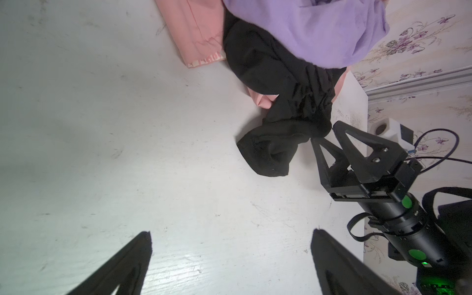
A person stands in front of the camera, facing it. Which of their hands, left or right, is nearer to the lavender cloth seen at (330, 33)? left
To drag the lavender cloth seen at (330, 33) away from the centre of the photo, which way should it be pulled, right or left? right
